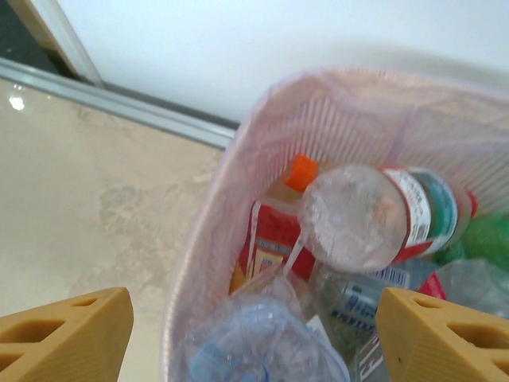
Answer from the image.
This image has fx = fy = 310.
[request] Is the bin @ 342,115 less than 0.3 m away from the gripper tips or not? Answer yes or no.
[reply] yes
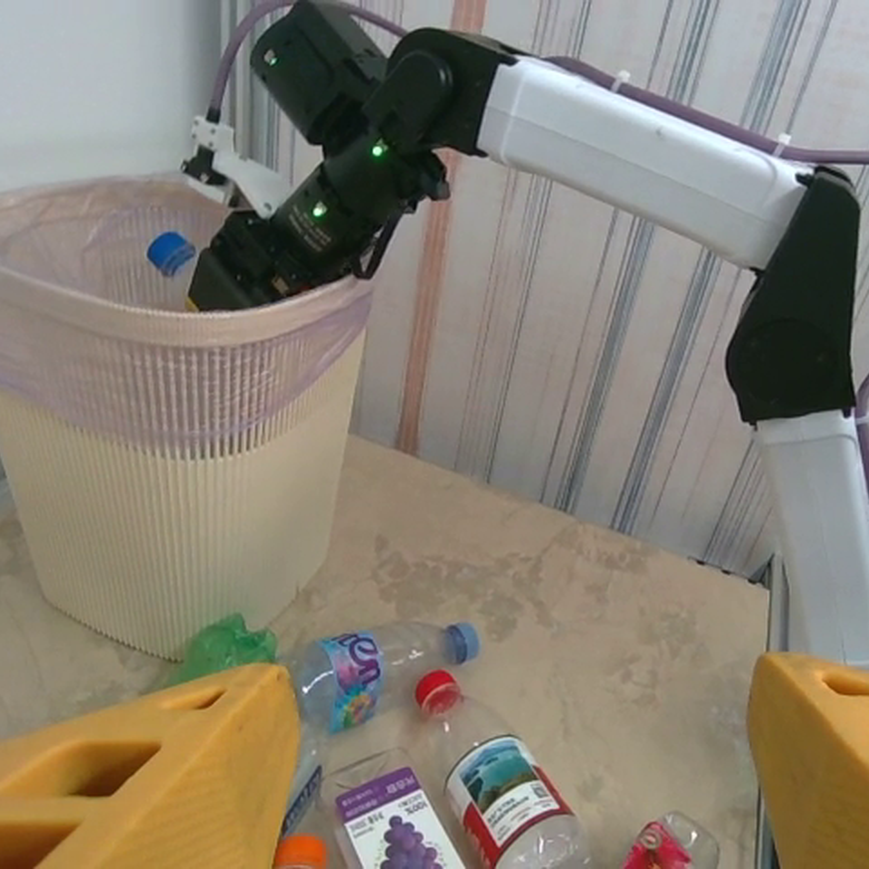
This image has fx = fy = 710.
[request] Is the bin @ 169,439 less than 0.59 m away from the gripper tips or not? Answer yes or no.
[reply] yes
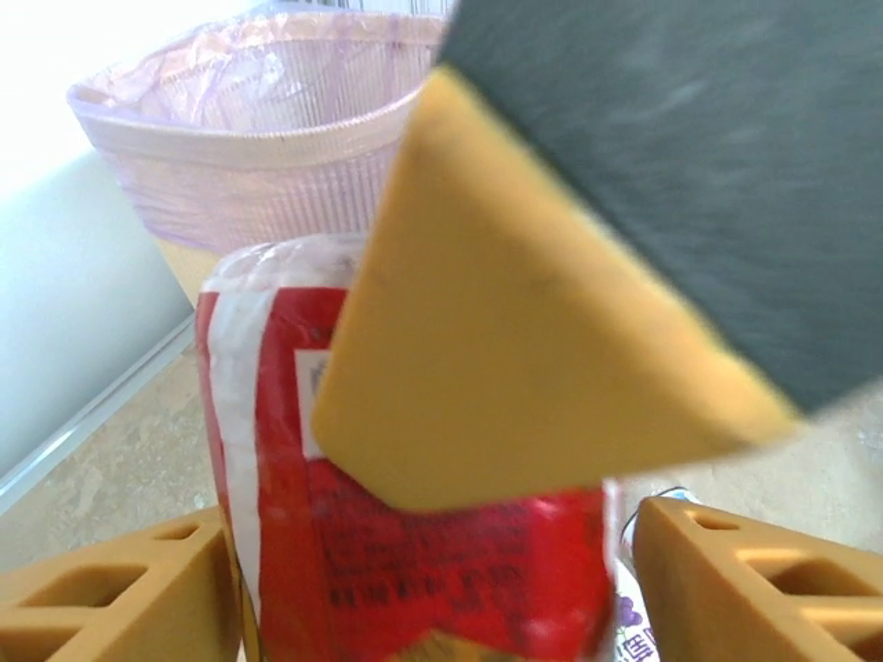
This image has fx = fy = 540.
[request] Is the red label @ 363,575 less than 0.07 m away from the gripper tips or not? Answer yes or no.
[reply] yes
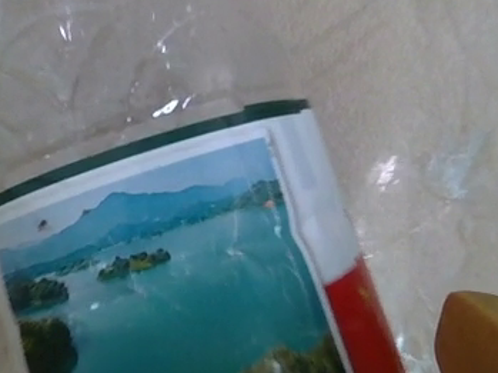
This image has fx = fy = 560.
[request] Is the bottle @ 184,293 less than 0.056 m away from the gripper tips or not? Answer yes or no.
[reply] yes
